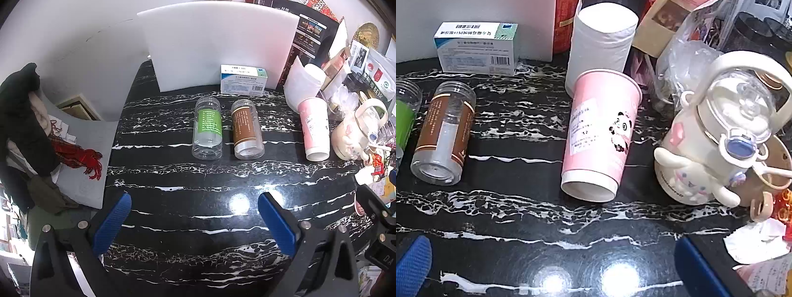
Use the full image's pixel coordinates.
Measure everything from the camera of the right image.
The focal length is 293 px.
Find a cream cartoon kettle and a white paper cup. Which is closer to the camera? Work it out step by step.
Cream cartoon kettle: pixel (721, 139), depth: about 22.5 cm
White paper cup: pixel (599, 42), depth: about 32.1 cm
Comparison: 22.5 < 32.1
Closer to the camera: cream cartoon kettle
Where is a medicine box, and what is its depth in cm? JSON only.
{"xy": [479, 49], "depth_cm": 40.2}
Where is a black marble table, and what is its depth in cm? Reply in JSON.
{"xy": [536, 248], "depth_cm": 30.8}
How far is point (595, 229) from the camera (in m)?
0.323
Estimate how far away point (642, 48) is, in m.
0.407
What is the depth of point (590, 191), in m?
0.313
